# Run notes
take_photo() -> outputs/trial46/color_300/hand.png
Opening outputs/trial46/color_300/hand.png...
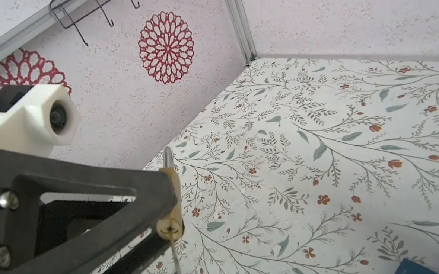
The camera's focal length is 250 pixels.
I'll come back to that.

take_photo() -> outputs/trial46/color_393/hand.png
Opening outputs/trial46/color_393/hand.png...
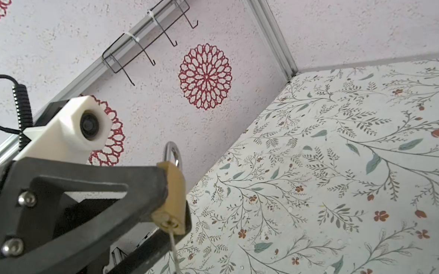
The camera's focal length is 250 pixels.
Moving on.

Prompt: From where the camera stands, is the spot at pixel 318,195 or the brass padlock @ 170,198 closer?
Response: The brass padlock @ 170,198 is nearer the lens.

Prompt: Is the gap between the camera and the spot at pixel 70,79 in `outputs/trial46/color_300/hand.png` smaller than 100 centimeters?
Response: yes

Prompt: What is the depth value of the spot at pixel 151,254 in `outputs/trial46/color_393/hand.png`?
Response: 11.3 centimeters or so.

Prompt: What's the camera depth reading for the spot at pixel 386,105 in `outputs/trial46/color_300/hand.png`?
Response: 47.3 centimeters.

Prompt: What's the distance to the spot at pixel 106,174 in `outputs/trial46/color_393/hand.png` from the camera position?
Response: Looks like 10.6 centimeters.

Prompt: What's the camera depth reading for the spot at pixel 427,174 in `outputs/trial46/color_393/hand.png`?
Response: Approximately 37.6 centimeters.

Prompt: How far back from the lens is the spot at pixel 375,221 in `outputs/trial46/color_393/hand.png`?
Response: Depth: 36.1 centimeters.

